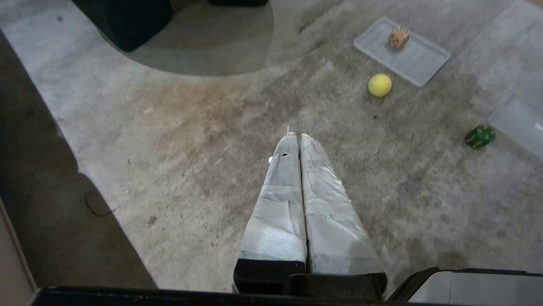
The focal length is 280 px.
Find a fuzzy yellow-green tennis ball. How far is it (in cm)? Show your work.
Location: (379, 84)
Edge pixels: (371, 93), (388, 76)
Span in pixels = √((388 - 371)² + (93 - 76)²) = 24 px
Real span ≈ 6.8 cm
Depth = focal length · real span / span in pixels = 280 · 6.8 / 24 = 79.3 cm
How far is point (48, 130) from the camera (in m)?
0.83
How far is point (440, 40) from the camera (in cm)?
92.9
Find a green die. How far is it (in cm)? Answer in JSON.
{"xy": [480, 137], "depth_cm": 71.8}
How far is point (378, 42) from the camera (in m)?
0.93
